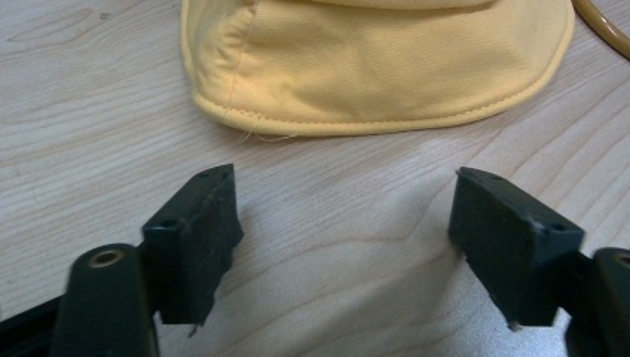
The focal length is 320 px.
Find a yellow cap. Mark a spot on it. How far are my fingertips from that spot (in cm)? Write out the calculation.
Where the fingertips would meet: pixel (342, 200), depth: about 11.4 cm
Yellow cap: pixel (306, 67), depth: about 10.3 cm
Ahead = object depth - fingertip depth = 10.3 - 11.4 = -1.1 cm
Right of the fingertips: about -1.2 cm
Down from the fingertips: about -4.3 cm
Distance = sqrt(ahead^2 + right^2 + down^2) = sqrt((-1.1)^2 + (-1.2)^2 + (-4.3)^2) = 4.6 cm
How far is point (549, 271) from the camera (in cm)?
6.4
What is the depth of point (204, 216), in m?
0.07
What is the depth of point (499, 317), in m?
0.09
